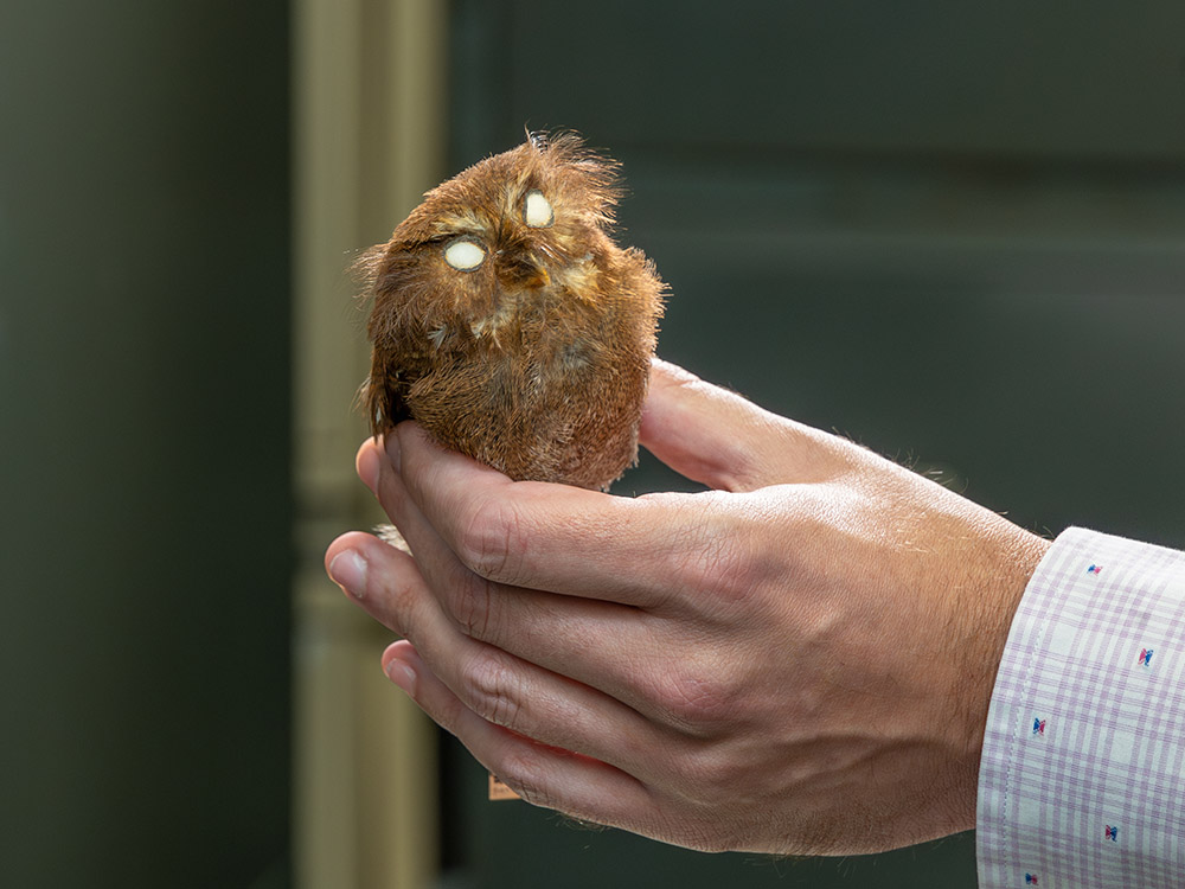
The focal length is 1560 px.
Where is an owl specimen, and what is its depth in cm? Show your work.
Location: (514, 318)
Edges: (504, 154), (529, 478)
Span in pixels = √((529 - 504)² + (478 - 154)²) = 325 px
Actual span ≈ 8.4 cm
Distance from the camera = focal length × actual span / span in pixels = 1560 × 8.4 / 325 = 40.3 cm
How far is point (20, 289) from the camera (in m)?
0.50
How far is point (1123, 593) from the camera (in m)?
0.43
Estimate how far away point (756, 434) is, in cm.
47.0
